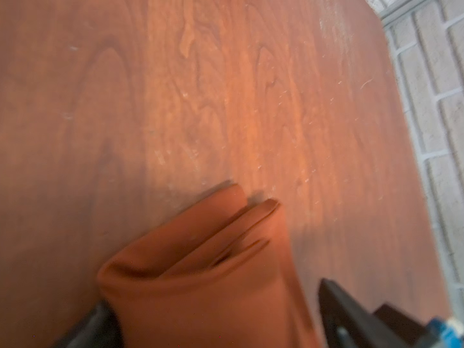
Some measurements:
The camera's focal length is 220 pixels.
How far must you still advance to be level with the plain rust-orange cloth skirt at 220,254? 19 mm
